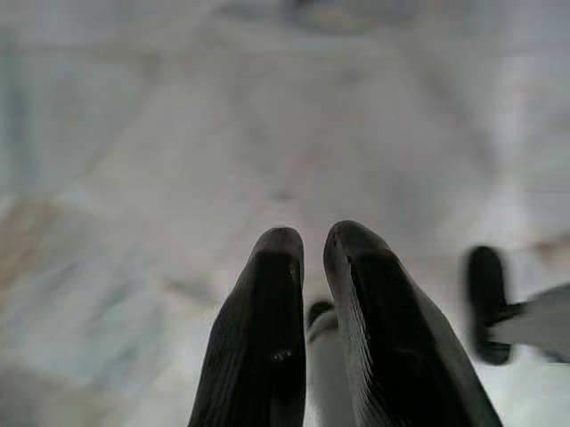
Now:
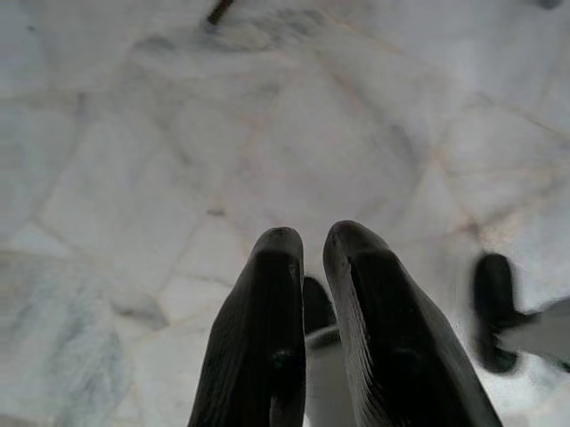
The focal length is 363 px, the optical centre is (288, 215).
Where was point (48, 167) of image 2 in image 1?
[104, 125]
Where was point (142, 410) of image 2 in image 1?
[179, 388]
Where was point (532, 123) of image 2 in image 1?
out of view
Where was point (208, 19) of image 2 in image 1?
out of view
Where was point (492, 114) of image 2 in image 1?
out of view
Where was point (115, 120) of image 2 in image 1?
[182, 86]
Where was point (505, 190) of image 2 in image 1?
out of view
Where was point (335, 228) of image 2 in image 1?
on the gripper
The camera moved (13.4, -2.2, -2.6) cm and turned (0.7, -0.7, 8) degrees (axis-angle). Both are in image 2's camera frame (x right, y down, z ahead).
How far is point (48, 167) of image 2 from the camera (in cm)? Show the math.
Match in image 1: (104, 125)
Lens distortion: small
With the camera's turn undone = (104, 125) rotated by (-0.7, 0.7, -8) degrees = (100, 156)
Parallax in x = 100 − 48 = 52 px
Pixels from centre = 100 − 288 = -188 px
Depth = (focal length × move right − pixels from centre × move ahead) ÷ parallax = (363 × 13.4 − (-188) × (-2.6)) ÷ 52 = (4864.2 − 488.8) ÷ 52 = 4375.4 ÷ 52 = 84.1 cm
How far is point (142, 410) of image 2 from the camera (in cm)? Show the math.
Match in image 1: (179, 388)
Lens distortion: small
With the camera's turn undone = (179, 388) rotated by (-0.7, 0.7, -8) degrees = (209, 406)
Parallax in x = 209 − 142 = 67 px
Pixels from centre = 209 − 288 = -79 px
Depth = (focal length × move right − pixels from centre × move ahead) ÷ parallax = (363 × 13.4 − (-79) × (-2.6)) ÷ 67 = (4864.2 − 205.4) ÷ 67 = 4658.8 ÷ 67 = 69.5 cm
